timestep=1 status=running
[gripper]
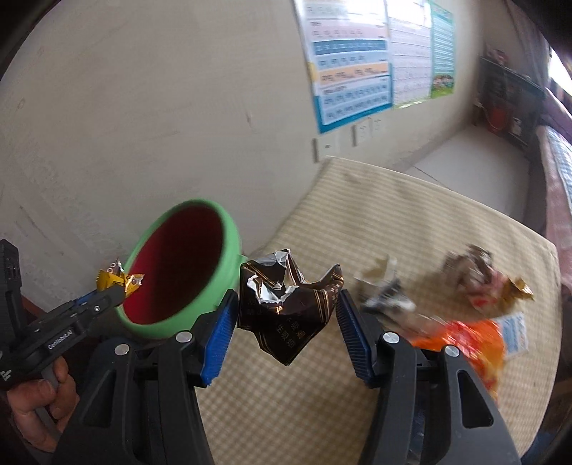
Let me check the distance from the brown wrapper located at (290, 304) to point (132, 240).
54.9 centimeters or so.
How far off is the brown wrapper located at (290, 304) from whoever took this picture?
Roughly 9.8 centimeters from the viewpoint.
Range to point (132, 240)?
It's roughly 47.0 centimeters from the lens.
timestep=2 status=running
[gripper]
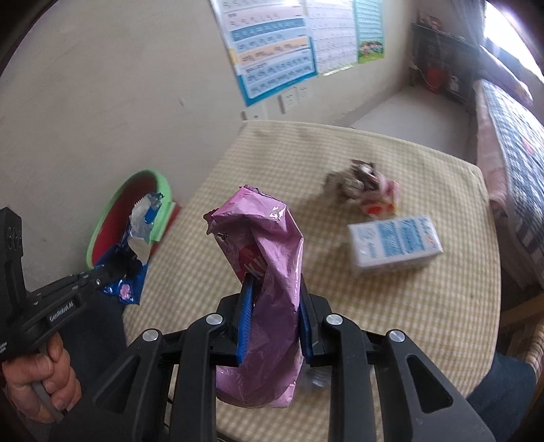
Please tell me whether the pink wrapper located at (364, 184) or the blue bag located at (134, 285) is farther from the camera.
That would be the pink wrapper.
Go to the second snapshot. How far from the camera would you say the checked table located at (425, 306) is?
The checked table located at (425, 306) sits about 18.5 centimeters away.
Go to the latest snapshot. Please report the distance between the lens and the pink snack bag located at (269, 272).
Somewhere near 10.2 centimeters.
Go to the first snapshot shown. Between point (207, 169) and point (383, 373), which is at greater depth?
Point (207, 169), it's more distant.
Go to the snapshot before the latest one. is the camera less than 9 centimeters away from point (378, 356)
Yep.
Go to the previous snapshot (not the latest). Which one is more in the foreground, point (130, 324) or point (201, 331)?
Closer: point (201, 331)
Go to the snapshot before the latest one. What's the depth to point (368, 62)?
49.3 centimeters from the camera.
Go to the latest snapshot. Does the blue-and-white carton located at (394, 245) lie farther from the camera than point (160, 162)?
Nope.
